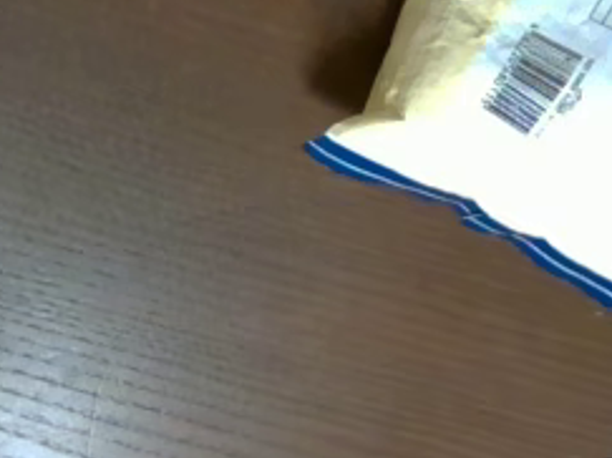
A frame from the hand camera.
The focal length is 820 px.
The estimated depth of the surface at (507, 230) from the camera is 10 inches.
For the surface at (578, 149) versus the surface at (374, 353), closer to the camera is the surface at (578, 149).
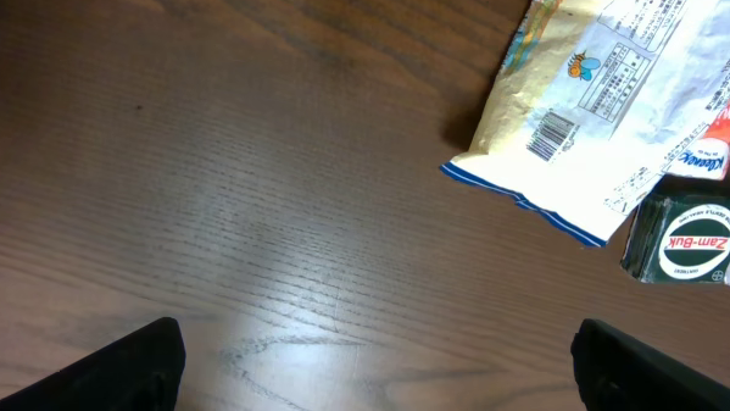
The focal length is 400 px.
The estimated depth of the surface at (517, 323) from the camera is 12 inches.
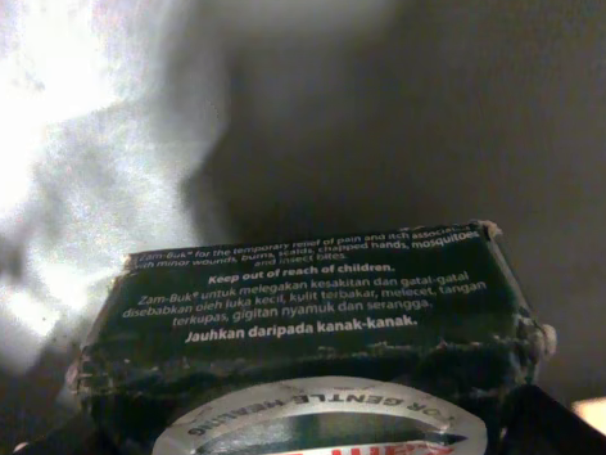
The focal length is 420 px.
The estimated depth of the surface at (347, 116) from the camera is 3 inches.
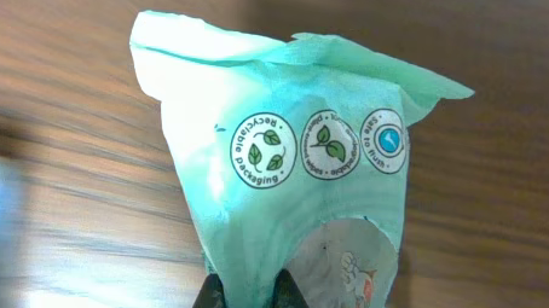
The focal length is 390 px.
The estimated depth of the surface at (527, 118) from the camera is 6 inches.
